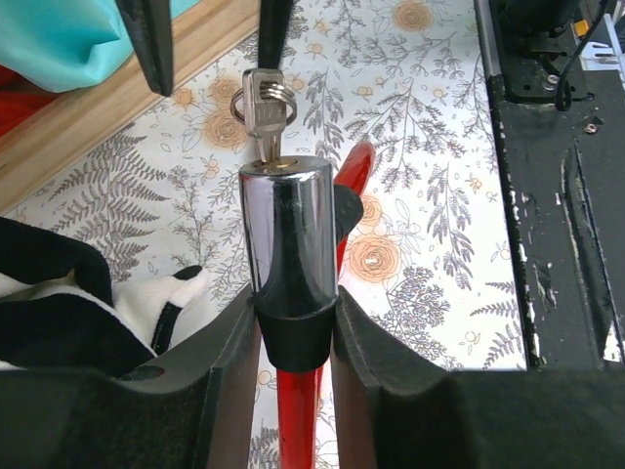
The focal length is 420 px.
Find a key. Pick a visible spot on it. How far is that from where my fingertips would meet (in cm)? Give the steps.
Where the fingertips would meet: pixel (296, 292), depth ≈ 14.9 cm
Key: pixel (268, 97), depth ≈ 10.3 cm
Ahead = object depth - fingertip depth = 10.3 - 14.9 = -4.6 cm
Right of the fingertips ≈ -0.6 cm
Down from the fingertips ≈ -5.3 cm
Total distance = √(ahead² + right² + down²) = √((-4.6)² + (-0.6)² + (-5.3)²) = 7.0 cm
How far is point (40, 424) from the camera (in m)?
0.03
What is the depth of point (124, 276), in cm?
32.6
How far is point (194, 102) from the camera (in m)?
0.39
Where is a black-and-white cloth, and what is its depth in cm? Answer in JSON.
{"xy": [6, 302], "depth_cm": 25.0}
